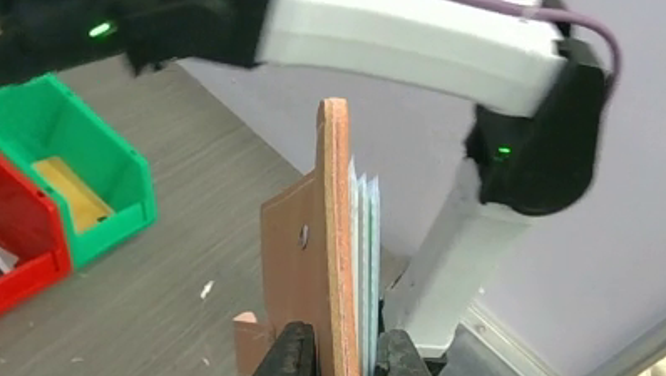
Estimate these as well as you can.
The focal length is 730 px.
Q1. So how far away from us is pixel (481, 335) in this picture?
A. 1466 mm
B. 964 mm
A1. B.

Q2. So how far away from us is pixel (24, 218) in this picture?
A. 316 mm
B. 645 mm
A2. B.

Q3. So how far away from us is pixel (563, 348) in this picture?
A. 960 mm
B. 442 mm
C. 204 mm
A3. A.

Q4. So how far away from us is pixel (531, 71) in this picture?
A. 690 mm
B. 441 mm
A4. B.

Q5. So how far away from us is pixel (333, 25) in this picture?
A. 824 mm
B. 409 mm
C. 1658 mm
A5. B.

